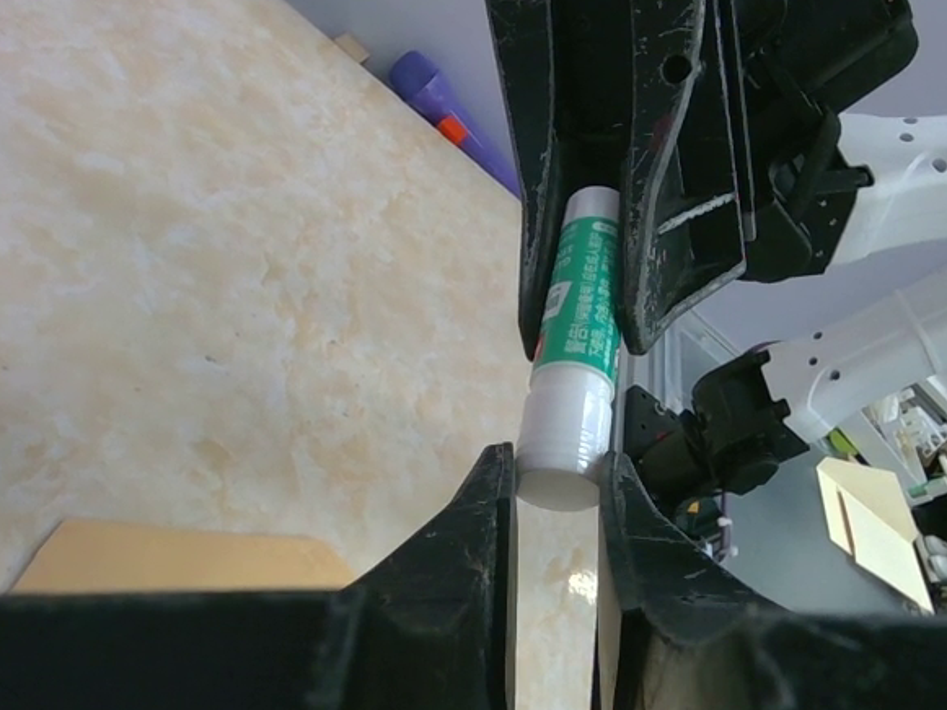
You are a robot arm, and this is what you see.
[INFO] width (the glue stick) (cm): 1.8
